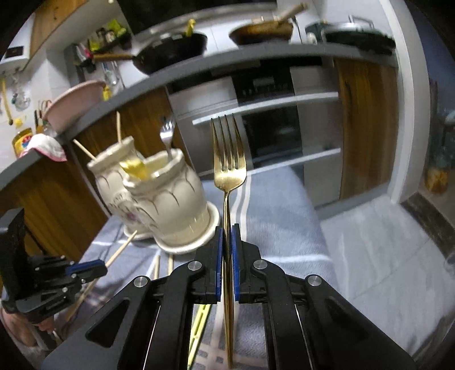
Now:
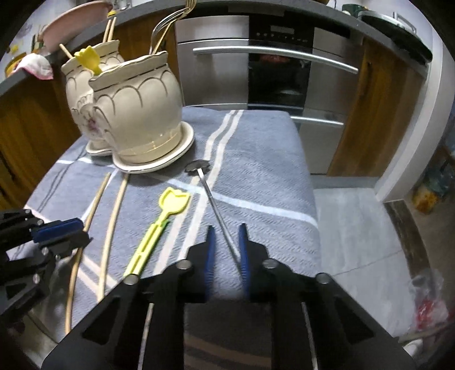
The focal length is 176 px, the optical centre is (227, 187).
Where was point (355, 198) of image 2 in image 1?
[373, 210]
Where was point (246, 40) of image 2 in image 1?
[236, 101]
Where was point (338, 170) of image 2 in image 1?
[350, 191]
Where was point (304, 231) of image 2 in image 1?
[319, 267]
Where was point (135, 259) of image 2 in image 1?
[198, 315]
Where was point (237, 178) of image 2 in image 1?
[261, 241]
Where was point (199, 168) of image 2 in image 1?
hidden
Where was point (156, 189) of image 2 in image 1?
hidden
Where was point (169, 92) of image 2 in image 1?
[195, 188]
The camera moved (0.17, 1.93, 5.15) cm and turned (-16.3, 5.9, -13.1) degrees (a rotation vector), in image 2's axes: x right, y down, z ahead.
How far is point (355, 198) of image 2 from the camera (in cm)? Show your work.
Match in image 1: (373, 210)
Lens distortion: too large to triangulate
Depth ~ 77.8 cm
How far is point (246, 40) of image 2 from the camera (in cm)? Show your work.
Match in image 1: (236, 101)
Lens distortion: too large to triangulate
Depth ~ 35.3 cm
